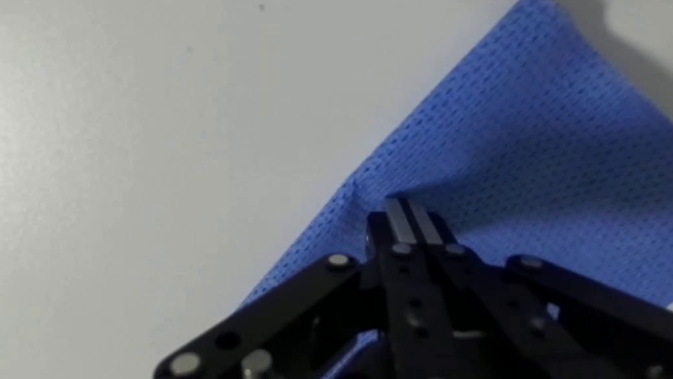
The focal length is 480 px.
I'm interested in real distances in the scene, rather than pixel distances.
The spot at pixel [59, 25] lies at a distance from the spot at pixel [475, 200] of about 15.4 cm.
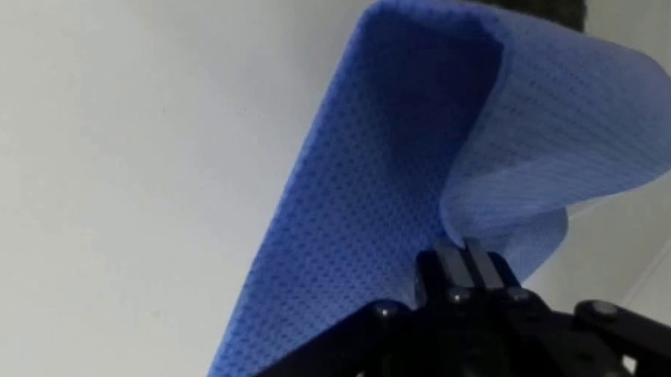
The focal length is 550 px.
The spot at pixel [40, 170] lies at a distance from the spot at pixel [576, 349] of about 20.0 cm.
